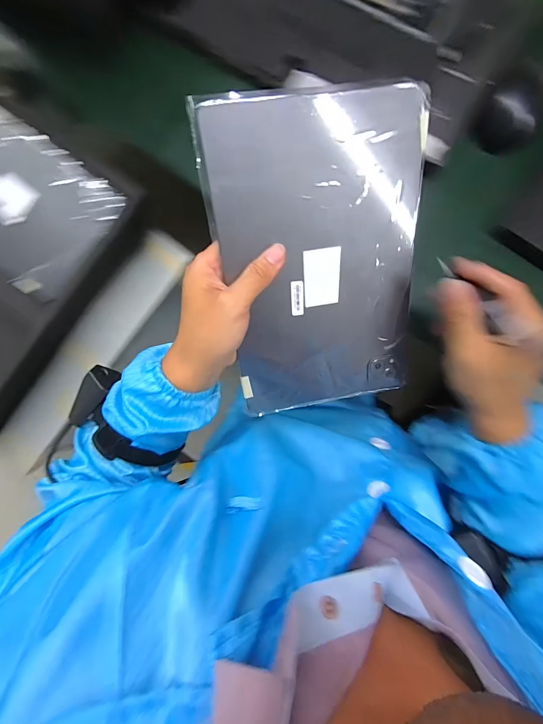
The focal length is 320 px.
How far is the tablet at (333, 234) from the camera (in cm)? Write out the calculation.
Edges: (303, 87), (303, 407)
Real size ≈ 28.5 cm
Apparent size = 407 - 87 = 320 px
Distance = focal length · real size / apparent size = 320 · 28.5 / 320 = 28.5 cm
